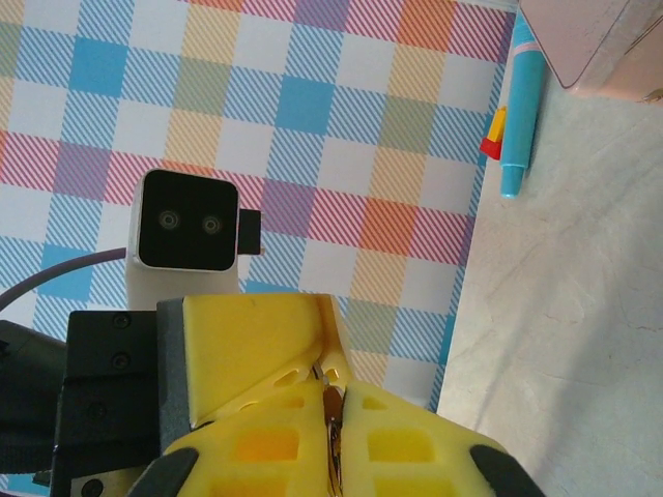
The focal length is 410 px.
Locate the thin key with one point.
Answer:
(332, 425)

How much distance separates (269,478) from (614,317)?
0.334 m

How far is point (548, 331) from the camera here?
0.383 meters

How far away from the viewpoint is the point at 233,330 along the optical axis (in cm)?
10.1

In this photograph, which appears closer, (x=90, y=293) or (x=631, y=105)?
(x=631, y=105)

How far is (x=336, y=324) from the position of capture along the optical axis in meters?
0.100

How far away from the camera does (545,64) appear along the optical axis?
464mm

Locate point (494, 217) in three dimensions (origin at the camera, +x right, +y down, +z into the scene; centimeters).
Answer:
(22.6, -4.3, 54.7)

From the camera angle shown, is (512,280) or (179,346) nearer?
(179,346)

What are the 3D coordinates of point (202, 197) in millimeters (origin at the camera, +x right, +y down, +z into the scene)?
(-54, -23, 177)

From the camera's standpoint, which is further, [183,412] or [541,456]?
[541,456]

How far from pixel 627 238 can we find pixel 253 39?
0.607 meters

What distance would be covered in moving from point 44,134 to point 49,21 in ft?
0.603

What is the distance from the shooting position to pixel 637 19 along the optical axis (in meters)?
0.226

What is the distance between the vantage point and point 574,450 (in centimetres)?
32.2

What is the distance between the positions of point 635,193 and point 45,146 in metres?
0.804

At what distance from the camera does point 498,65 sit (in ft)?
2.237

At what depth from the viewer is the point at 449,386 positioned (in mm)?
602
